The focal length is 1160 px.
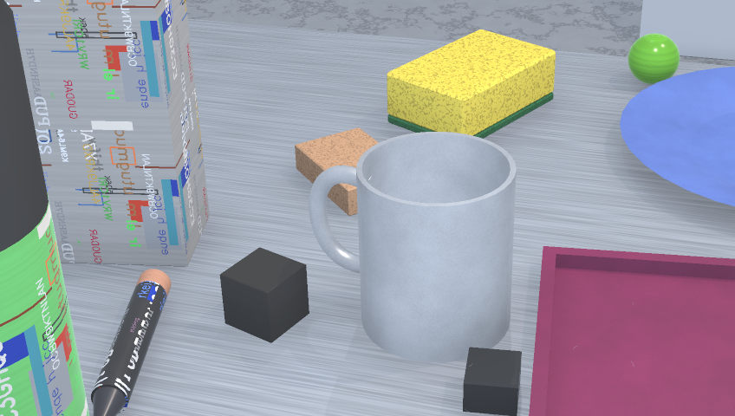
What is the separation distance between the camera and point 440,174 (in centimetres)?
65.2

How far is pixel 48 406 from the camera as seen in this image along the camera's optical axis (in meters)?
0.47

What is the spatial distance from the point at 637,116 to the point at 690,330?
24.5 centimetres

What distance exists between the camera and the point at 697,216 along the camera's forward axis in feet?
2.43

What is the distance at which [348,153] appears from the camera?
2.583 ft

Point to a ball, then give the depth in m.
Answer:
(653, 58), 0.895 m

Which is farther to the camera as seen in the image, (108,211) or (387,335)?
(108,211)

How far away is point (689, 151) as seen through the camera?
80.9cm

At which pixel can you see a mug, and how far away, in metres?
(428, 249), 0.583 metres

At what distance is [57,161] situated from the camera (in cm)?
67.8

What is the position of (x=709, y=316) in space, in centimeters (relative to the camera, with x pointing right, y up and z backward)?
(18.9, -6.0, -64.2)

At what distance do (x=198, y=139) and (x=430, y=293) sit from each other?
0.21 meters

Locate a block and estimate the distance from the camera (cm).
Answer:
[491, 381], 57.1 cm

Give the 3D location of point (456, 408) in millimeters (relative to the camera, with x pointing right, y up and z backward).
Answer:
(45, -101, -585)

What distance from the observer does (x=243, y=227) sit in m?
0.75

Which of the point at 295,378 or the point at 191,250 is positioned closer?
the point at 295,378

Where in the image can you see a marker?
[130, 344]

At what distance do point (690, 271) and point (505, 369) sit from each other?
0.521 ft

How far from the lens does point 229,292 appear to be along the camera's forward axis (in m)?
0.64

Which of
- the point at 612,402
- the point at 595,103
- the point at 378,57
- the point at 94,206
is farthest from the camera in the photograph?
the point at 378,57

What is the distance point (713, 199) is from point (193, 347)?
13.18 inches
